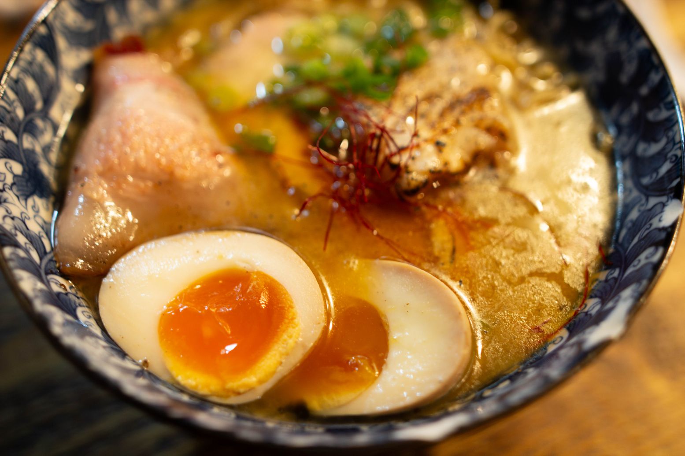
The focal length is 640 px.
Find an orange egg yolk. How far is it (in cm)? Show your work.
Position in the image: (228, 332)
Opposite edges: (166, 362), (291, 299)
Span in the image = sqrt((291 - 166)^2 + (362 - 299)^2) = 140 px
Physical span ≈ 3.1 cm
Depth = focal length * physical span / span in the image = 640 * 3.1 / 140 = 14.2 cm
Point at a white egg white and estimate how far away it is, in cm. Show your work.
Position in the image: (184, 267)
Opposite edges: (100, 294), (320, 288)
Span in the image = sqrt((320 - 100)^2 + (294 - 288)^2) = 220 px
Physical span ≈ 5.2 cm
Depth = focal length * physical span / span in the image = 640 * 5.2 / 220 = 15.1 cm
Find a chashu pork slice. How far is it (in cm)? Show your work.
Position in the image: (139, 166)
Opposite edges: (94, 274), (176, 75)
Span in the image = sqrt((176 - 94)^2 + (274 - 75)^2) = 215 px
Physical span ≈ 5.8 cm
Depth = focal length * physical span / span in the image = 640 * 5.8 / 215 = 17.3 cm
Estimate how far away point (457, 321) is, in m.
0.144
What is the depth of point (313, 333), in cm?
14.6
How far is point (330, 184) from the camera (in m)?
0.182
